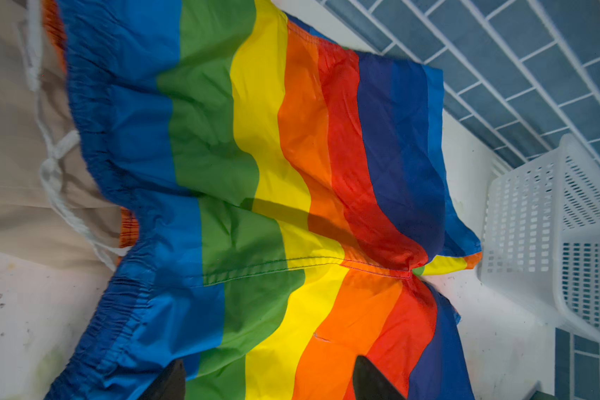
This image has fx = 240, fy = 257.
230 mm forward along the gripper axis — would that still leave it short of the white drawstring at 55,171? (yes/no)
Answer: No
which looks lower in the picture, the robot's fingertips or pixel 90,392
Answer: Pixel 90,392
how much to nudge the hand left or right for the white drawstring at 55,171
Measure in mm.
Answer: 143 left
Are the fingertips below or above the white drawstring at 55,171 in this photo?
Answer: Below
